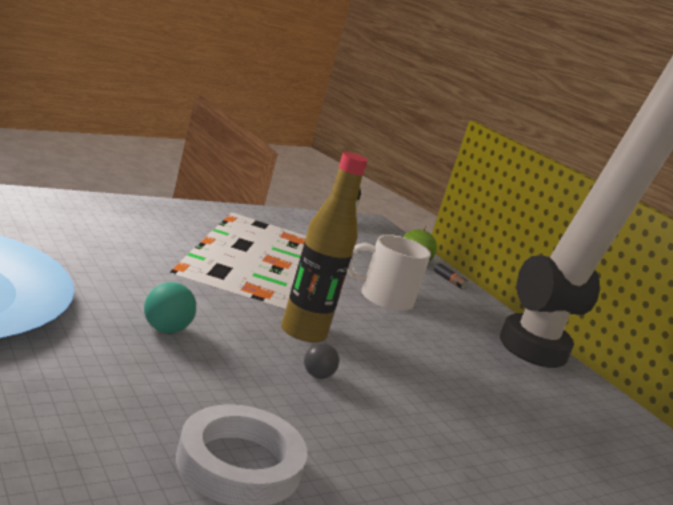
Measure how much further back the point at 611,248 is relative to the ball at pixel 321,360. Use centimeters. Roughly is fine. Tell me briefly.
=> Close to 41 cm.
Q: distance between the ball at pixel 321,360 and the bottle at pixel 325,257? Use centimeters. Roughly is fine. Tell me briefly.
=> Approximately 13 cm.
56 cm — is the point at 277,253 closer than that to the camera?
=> no
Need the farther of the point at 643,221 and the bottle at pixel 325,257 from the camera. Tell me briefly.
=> It's the point at 643,221.
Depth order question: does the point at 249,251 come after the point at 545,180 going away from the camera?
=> no
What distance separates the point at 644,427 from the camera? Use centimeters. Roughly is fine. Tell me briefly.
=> Somewhere near 98 cm.
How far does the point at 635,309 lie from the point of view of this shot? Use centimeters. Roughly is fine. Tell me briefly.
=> The depth is 122 cm.
